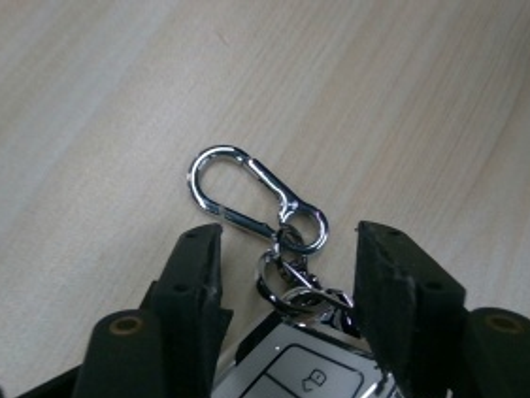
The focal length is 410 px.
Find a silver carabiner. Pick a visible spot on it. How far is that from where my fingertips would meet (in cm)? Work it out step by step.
Where the fingertips would meet: pixel (291, 253), depth: about 11.4 cm
Silver carabiner: pixel (293, 206), depth: about 12.5 cm
Forward = object depth - fingertip depth = 12.5 - 11.4 = 1.1 cm
Right of the fingertips: about 0.2 cm
Down from the fingertips: about -1.4 cm
Distance = sqrt(forward^2 + right^2 + down^2) = sqrt(1.1^2 + 0.2^2 + (-1.4)^2) = 1.8 cm
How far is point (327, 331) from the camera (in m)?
0.10
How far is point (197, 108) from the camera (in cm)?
13.0
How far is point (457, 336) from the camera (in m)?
0.07
